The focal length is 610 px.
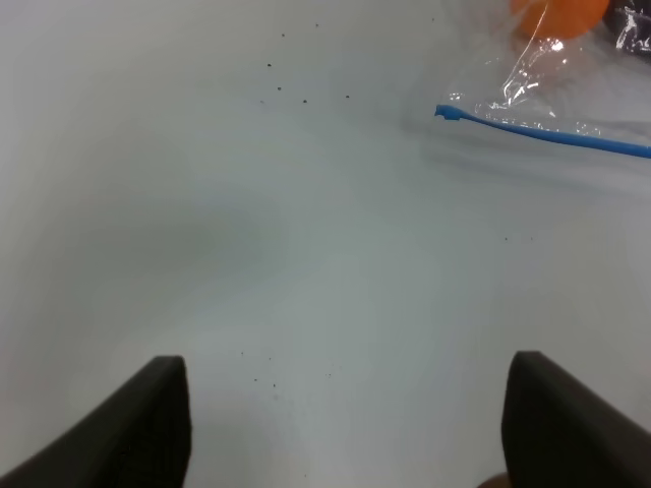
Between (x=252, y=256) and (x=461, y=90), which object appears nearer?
(x=252, y=256)

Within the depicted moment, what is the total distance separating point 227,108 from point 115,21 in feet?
0.497

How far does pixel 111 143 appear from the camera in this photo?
449 mm

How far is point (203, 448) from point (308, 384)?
0.063 meters

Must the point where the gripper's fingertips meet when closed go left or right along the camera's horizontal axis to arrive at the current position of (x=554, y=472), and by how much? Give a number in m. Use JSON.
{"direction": "right", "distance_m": 0.033}

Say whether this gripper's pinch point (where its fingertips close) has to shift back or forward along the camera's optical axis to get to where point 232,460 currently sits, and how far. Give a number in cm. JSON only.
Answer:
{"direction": "forward", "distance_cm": 19.1}

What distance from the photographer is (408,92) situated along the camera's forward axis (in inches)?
19.41

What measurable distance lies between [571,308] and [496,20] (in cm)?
28.6

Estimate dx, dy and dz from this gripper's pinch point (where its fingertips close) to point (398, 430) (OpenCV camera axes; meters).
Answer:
(0.032, 0.066, 0.202)

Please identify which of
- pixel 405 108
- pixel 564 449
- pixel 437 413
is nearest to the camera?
pixel 564 449

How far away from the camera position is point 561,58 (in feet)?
1.687

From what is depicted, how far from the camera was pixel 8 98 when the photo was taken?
47.5 cm

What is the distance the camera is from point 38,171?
16.94 inches

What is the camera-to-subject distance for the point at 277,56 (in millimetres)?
517

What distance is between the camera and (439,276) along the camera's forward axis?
387 mm

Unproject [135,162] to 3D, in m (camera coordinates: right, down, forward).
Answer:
(-0.138, -0.061, 0.439)

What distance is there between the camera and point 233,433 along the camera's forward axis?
32.3 cm

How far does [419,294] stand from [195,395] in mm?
144

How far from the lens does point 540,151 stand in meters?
0.457

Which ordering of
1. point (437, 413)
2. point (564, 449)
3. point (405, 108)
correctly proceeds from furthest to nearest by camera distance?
point (405, 108) → point (437, 413) → point (564, 449)

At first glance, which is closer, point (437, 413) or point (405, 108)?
point (437, 413)

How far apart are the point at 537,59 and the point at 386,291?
0.861ft

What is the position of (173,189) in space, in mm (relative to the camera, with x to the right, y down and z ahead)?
(-108, -40, 424)

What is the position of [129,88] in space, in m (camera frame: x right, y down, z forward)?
(-0.157, -0.124, 0.486)

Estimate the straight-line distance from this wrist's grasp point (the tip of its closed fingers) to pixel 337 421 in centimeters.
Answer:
21.3

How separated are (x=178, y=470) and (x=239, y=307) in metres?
0.255

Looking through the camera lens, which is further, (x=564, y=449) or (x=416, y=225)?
(x=416, y=225)
